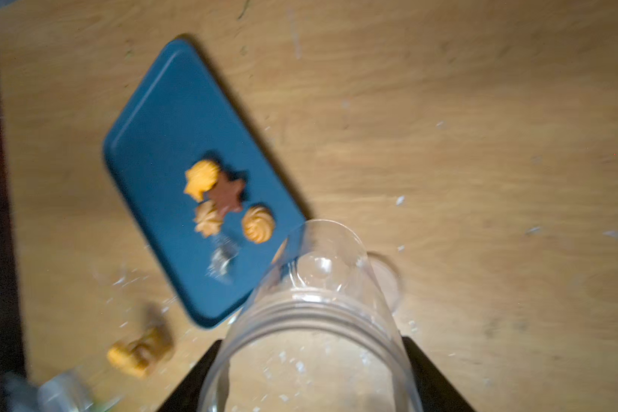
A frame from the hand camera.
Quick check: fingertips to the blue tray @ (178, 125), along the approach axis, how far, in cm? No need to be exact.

28 cm more.

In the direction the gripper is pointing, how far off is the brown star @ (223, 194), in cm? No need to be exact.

21 cm along the approach axis.

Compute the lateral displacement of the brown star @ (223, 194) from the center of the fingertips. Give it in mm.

102 mm to the left to line up with the brown star @ (223, 194).

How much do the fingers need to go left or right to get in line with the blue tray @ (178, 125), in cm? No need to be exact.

About 17 cm to the left.

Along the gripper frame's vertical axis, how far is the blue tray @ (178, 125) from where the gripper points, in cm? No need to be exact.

For the arm to point straight at the blue tray @ (178, 125), its up/down shift in the tool frame is 3 cm up.

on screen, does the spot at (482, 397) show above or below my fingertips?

In the image, the spot at (482, 397) is below the fingertips.

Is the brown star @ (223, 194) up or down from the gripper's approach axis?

In gripper coordinates, pointing straight at the brown star @ (223, 194) requires the gripper to move down.

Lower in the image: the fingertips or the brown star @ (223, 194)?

The fingertips are lower in the image.

